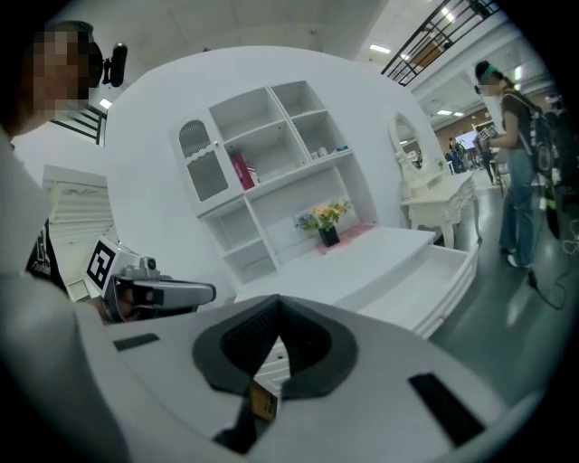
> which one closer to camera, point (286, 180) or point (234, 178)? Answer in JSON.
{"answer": "point (234, 178)"}
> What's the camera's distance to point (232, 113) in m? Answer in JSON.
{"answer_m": 0.765}
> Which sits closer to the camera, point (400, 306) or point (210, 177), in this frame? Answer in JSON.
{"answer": "point (400, 306)"}
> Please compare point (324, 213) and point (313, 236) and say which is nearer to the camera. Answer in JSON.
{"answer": "point (324, 213)"}
